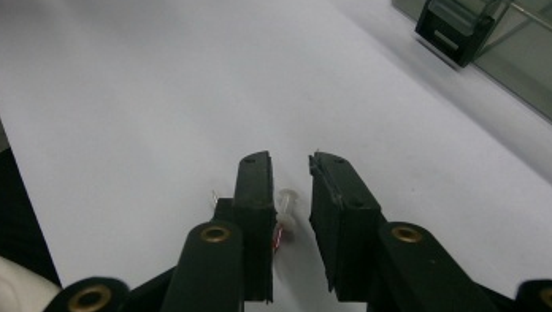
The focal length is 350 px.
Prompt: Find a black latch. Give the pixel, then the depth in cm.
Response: column 452, row 18, 13.2 cm

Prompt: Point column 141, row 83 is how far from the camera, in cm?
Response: Around 15.5 cm.

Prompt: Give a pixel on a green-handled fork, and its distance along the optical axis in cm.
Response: I don't see any green-handled fork in this image.

